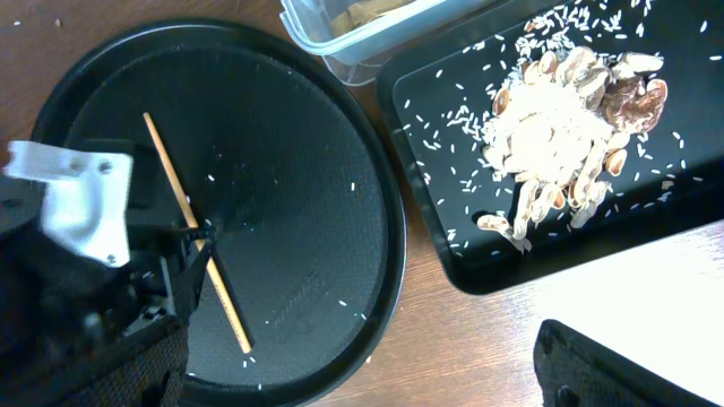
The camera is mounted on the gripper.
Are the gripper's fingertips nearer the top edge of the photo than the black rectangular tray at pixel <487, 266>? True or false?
false
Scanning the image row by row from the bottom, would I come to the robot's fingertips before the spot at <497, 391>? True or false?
false
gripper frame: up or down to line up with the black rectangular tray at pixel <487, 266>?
down
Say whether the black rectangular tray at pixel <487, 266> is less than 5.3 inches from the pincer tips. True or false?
false
